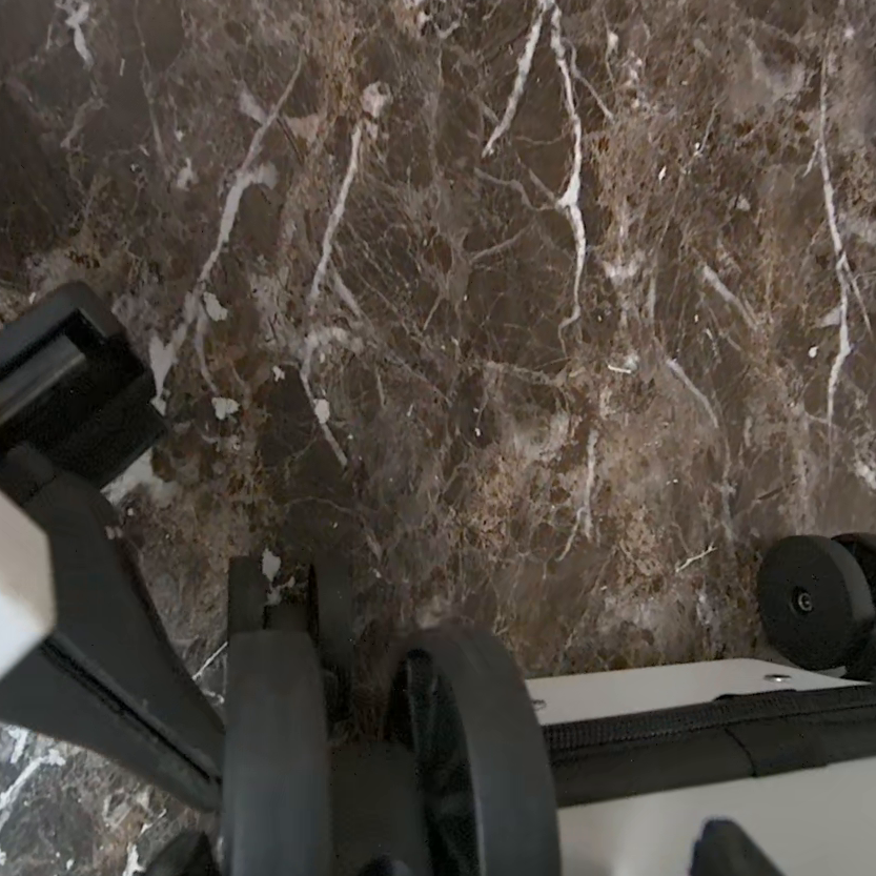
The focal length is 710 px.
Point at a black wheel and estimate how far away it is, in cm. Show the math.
Pixel: (818, 614)
Endpoints: (760, 615), (870, 589)
Apparent size = √((870 − 760)² + (615 − 589)²) = 113 px
Actual size ≈ 5.0 cm
Depth = focal length × actual size ÷ apparent size = 710 × 5.0 ÷ 113 = 31.4 cm
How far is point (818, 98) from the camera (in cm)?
40.3
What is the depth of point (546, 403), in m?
0.33
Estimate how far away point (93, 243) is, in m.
0.28
